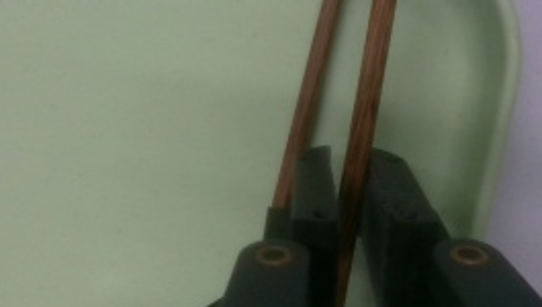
- So is the surface at [285, 21] further from the camera than 7 cm, would you say? Return a boolean.
- True
- Guess how far the surface at [467, 150] is from the lens.
- 10.1 cm.
- Quick one: depth of the surface at [27, 197]?
- 14.4 cm.
- Give the depth of the surface at [242, 205] relative to the camera.
- 11.8 cm.
- Please tell me the depth of the surface at [21, 164] as seen from the camera.
- 14.4 cm.
- If I drew a straight line from the surface at [448, 146] to the surface at [27, 197], how long would it be?
- 12.6 cm.
- Please tell me the depth of the surface at [475, 95] as seen from the camera.
- 10.0 cm.
- How far away from the viewer does the surface at [448, 146] sit?
- 10.4 cm.
